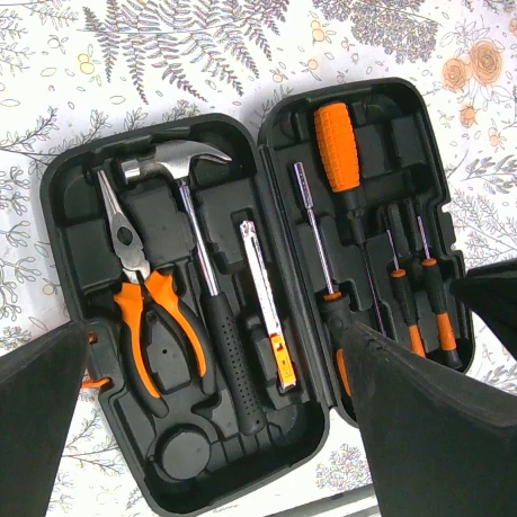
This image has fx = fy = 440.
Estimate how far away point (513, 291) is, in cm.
27.8
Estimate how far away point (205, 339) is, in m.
0.294
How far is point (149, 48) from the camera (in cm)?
29.9
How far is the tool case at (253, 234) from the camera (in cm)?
30.9
